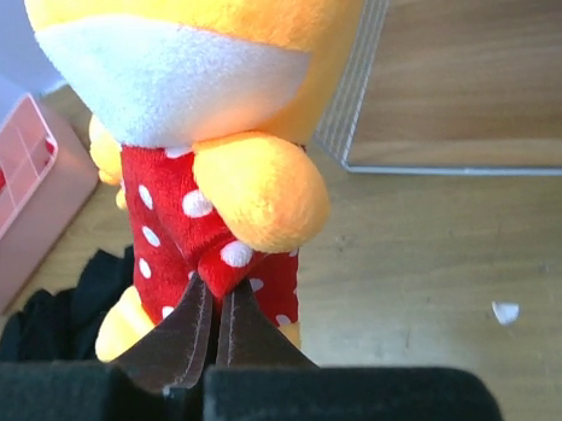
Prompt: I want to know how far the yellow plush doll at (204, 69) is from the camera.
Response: 97 millimetres

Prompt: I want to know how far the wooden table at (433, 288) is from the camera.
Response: 369 millimetres

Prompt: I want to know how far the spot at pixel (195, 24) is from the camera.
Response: 91 millimetres

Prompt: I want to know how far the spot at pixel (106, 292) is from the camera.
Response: 554 millimetres

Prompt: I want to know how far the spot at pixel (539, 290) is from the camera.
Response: 331 millimetres

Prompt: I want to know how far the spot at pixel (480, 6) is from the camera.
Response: 426 millimetres

